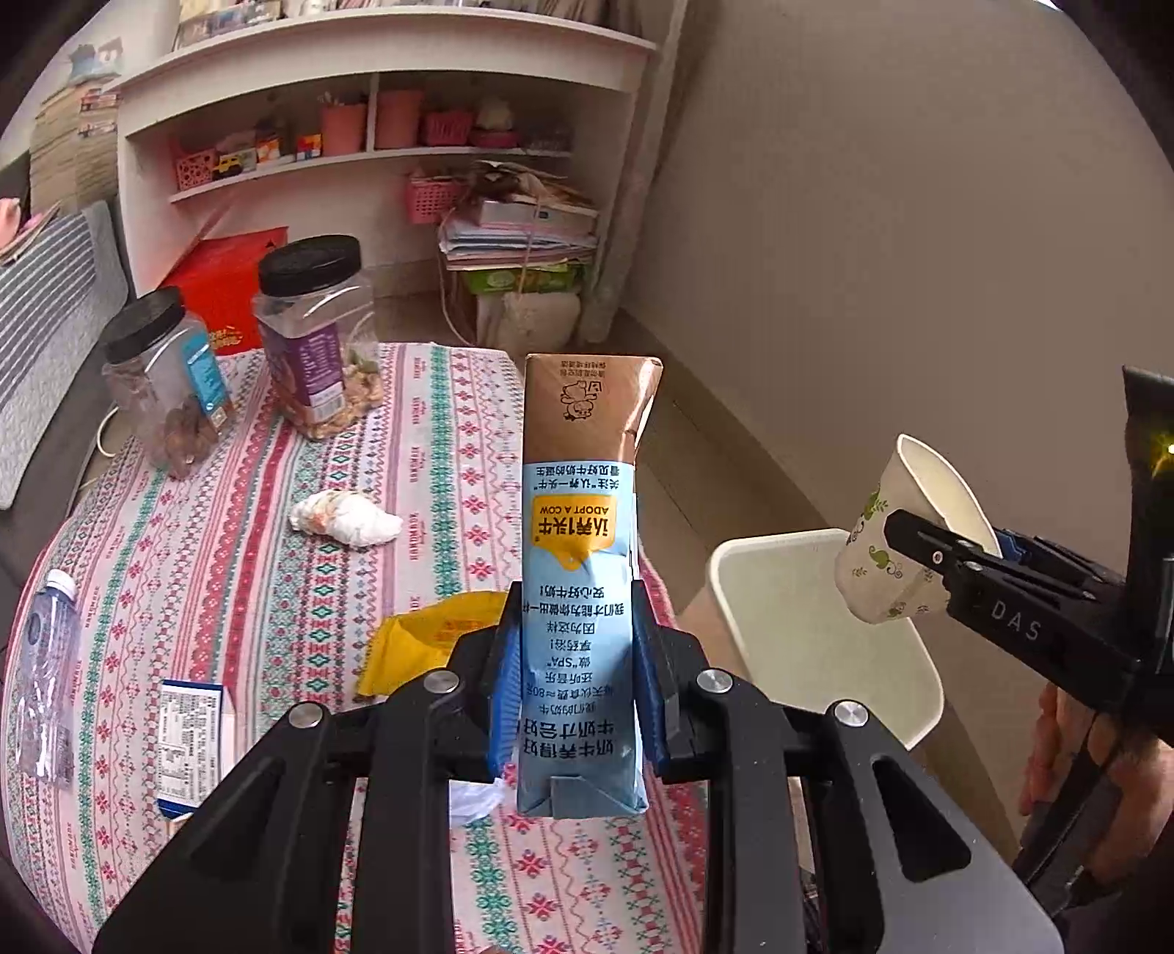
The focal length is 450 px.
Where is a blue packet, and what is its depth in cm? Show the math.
Position in the image: (580, 759)
Endpoints: (522, 584), (630, 588)
Size in pixels = √((630 − 522)² + (588 − 584)²) = 108 px
Physical size ≈ 2.4 cm
Depth = focal length × physical size / size in pixels = 450 × 2.4 / 108 = 10.0 cm
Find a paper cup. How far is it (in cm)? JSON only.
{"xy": [882, 584], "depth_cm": 18.8}
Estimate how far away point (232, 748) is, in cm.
18.3
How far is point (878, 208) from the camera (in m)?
0.455
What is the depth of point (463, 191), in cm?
83.2
